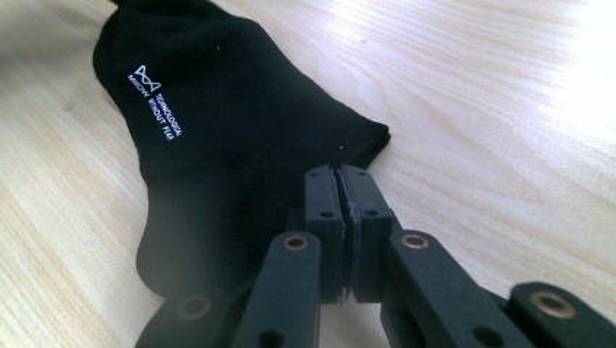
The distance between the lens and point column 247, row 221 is 0.103 m.
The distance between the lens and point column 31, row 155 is 0.151 m.
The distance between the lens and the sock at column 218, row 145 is 0.128 m.
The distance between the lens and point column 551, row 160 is 0.127 m.
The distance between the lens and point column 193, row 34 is 0.170 m.
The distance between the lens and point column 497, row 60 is 0.157 m.
